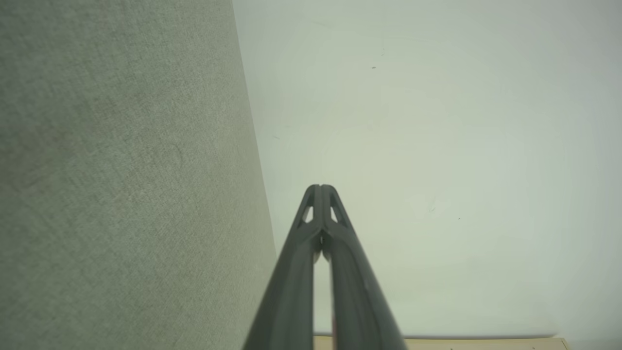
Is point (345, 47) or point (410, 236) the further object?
point (410, 236)

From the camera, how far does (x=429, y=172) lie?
0.608m

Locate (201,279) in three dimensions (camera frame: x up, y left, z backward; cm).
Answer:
(-9.9, 11.5, -24.0)

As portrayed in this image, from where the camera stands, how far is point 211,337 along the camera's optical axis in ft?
0.874

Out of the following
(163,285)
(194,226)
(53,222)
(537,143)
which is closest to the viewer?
(53,222)

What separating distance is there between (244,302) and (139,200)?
0.903 feet

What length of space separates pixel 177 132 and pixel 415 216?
0.647 m

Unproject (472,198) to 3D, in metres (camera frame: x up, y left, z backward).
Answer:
(-0.037, -0.433, -0.635)

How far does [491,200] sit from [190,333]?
73.7 cm

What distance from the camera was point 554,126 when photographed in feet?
1.701

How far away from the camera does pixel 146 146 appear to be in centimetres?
16.4

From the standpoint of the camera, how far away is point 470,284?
31.61 inches

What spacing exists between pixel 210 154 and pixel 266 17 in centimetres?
39.5

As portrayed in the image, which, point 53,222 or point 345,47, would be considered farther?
point 345,47

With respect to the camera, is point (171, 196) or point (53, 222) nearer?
point (53, 222)

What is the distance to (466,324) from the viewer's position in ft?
3.007

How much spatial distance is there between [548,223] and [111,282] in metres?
0.953

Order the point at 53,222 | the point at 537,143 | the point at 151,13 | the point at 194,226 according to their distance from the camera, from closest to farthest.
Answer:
1. the point at 53,222
2. the point at 151,13
3. the point at 194,226
4. the point at 537,143

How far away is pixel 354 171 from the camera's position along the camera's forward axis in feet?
2.042

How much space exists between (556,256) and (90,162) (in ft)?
3.572

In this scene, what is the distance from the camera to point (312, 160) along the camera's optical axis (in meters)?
0.636

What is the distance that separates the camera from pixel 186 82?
0.207 meters

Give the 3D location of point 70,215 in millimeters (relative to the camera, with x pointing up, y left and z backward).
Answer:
(-16, 126, -116)
